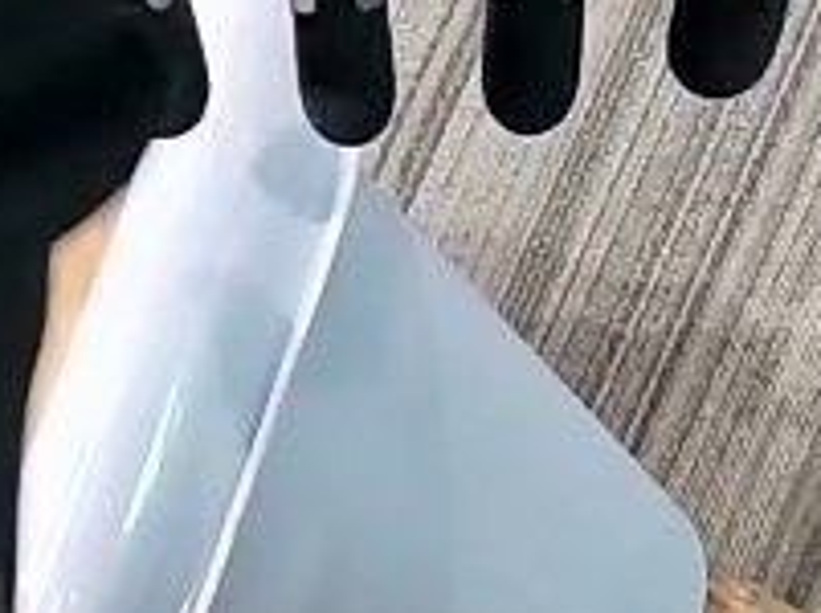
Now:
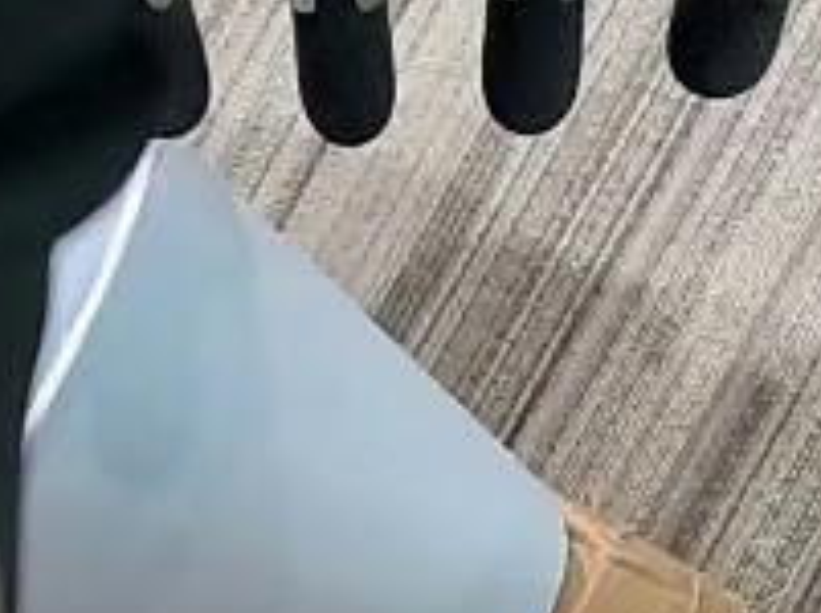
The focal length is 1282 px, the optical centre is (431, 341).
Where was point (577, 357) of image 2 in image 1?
[668, 419]
